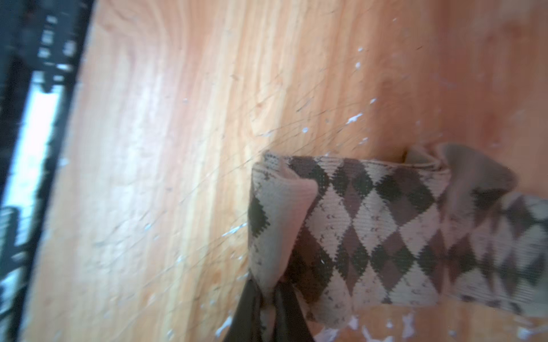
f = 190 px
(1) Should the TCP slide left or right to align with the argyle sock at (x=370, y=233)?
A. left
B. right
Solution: B
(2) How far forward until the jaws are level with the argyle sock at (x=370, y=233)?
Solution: 2.2 cm
